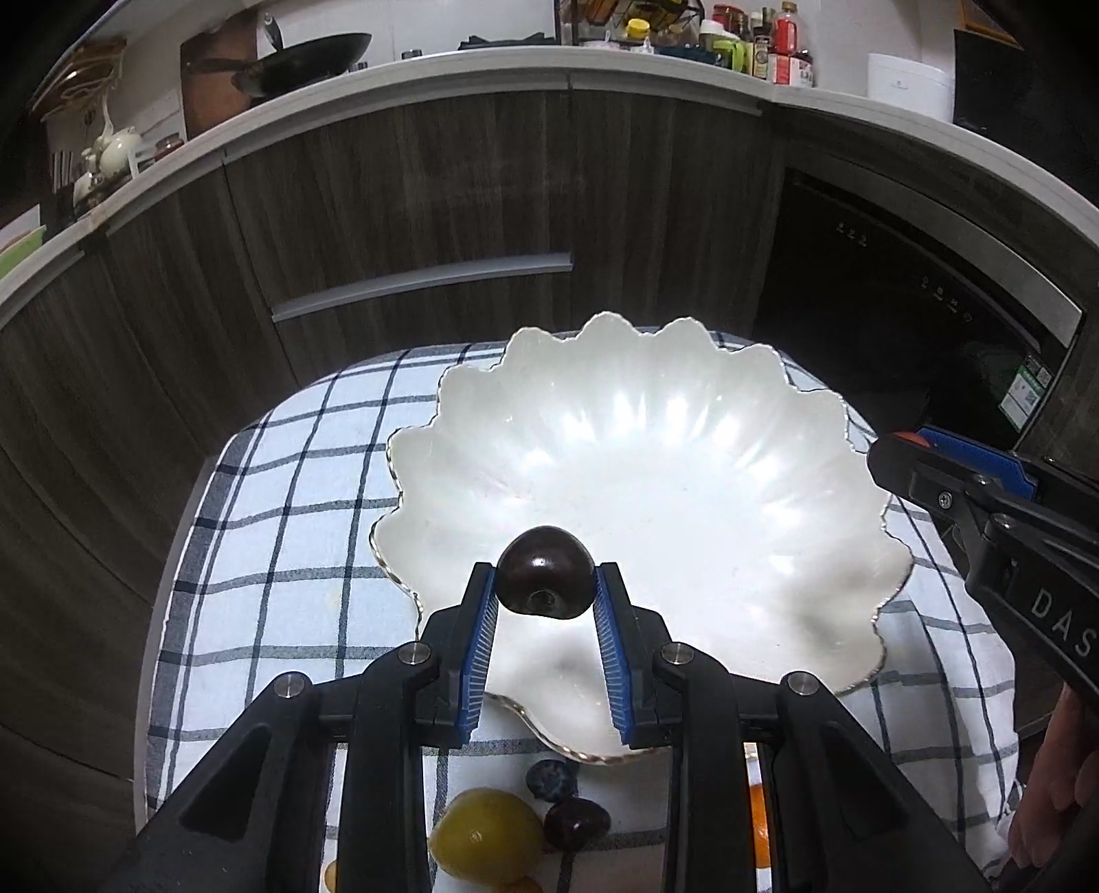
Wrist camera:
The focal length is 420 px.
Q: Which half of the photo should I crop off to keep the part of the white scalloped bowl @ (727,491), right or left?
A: left
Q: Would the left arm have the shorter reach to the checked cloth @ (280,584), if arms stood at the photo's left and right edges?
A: yes
